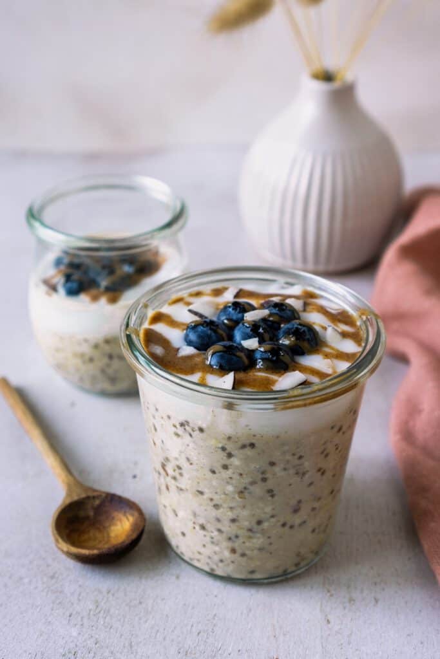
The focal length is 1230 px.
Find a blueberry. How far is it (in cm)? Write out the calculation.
Pixel: (204, 333)
Opposite edges: (184, 336), (225, 331)
Span in pixels = sqrt((225 - 184)**2 + (336 - 331)**2) = 41 px
Actual span ~ 1.5 cm
Distance = focal length * actual span / span in pixels = 1230 * 1.5 / 41 = 45.0 cm
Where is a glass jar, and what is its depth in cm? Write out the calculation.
Pixel: (250, 444)
Opposite edges: (247, 578), (250, 268)
Span in pixels = sqrt((250 - 247)**2 + (578 - 268)**2) = 310 px
Actual span ~ 11.1 cm
Distance = focal length * actual span / span in pixels = 1230 * 11.1 / 310 = 44.0 cm
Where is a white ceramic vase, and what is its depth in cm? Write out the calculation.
Pixel: (321, 183)
Opposite edges: (308, 269), (335, 83)
Span in pixels = sqrt((335 - 308)**2 + (269 - 83)**2) = 188 px
Actual span ~ 10.3 cm
Distance = focal length * actual span / span in pixels = 1230 * 10.3 / 188 = 67.4 cm
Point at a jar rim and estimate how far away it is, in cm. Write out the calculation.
Pixel: (256, 396)
Opposite edges: (122, 333), (383, 347)
Span in pixels = sqrt((383 - 122)**2 + (347 - 333)**2) = 261 px
Actual span ~ 9.3 cm
Distance = focal length * actual span / span in pixels = 1230 * 9.3 / 261 = 43.8 cm
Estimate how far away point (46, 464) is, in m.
0.530
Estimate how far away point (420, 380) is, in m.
0.552
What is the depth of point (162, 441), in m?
0.446
